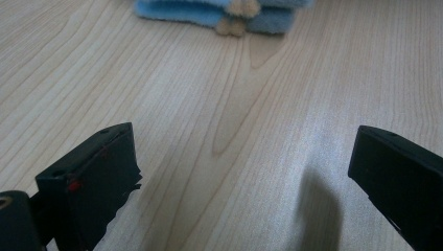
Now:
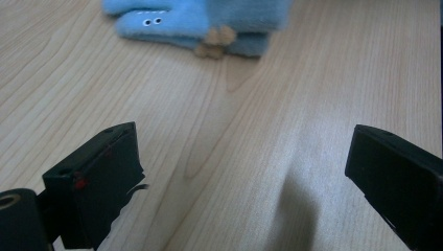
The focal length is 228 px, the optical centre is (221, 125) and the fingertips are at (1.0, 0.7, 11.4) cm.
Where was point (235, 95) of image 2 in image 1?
[260, 71]
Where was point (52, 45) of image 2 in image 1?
[70, 26]
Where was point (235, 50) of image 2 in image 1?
[258, 27]
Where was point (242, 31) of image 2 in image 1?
[267, 5]
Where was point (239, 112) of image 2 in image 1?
[266, 88]
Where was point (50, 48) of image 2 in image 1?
[69, 29]
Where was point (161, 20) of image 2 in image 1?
out of view
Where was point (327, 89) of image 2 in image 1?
[355, 65]
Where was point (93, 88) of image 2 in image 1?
[113, 67]
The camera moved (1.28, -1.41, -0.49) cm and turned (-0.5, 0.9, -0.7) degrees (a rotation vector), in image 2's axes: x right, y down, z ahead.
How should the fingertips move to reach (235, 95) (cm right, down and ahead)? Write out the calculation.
Same point in image 1: (260, 71)
Lens distortion: small
Corrected for the turn = (260, 71) rotated by (0.5, -0.9, 0.7) degrees = (257, 69)
Shift in y = 69 − 95 = -26 px
Pixels from centre = 69 − 125 = -56 px
Depth = (focal length × move down − pixels from centre × move ahead) ÷ shift = (228 × (-1.41) − (-56) × (-0.49)) ÷ (-26) = (-321.48 − 27.44) ÷ (-26) = -348.92 ÷ (-26) = 13.4 cm
Right of the camera = (x − centre x) × depth ÷ focal length = (235 − 221) × 13.4 ÷ 228 = 0.8 cm
Down from the camera = (y − centre y) × depth ÷ focal length = (95 − 125) × 13.4 ÷ 228 = -1.8 cm
From the fingertips = (right, down, depth) − fingertips = (0.8, -1.8, 13.4) − (1.0, 0.7, 11.4) = (-0.2, -2.5, 2.0) cm
Would the fingertips close on that exact spot? no
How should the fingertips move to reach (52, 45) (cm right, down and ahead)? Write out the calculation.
Same point in image 1: (70, 26)
Lens distortion: small
Corrected for the turn = (70, 26) rotated by (0.5, -0.9, 0.7) degrees = (65, 21)
Shift in y = 21 − 45 = -24 px
Pixels from centre = 21 − 125 = -104 px
Depth = (focal length × move down − pixels from centre × move ahead) ÷ shift = (228 × (-1.41) − (-104) × (-0.49)) ÷ (-24) = (-321.48 − 50.96) ÷ (-24) = -372.44 ÷ (-24) = 15.5 cm
Right of the camera = (x − centre x) × depth ÷ focal length = (52 − 221) × 15.5 ÷ 228 = -11.5 cm
Down from the camera = (y − centre y) × depth ÷ focal length = (45 − 125) × 15.5 ÷ 228 = -5.4 cm
From the fingertips = (right, down, depth) − fingertips = (-11.5, -5.4, 15.5) − (1.0, 0.7, 11.4) = (-12.5, -6.1, 4.1) cm
Would the fingertips close on that exact spot? no
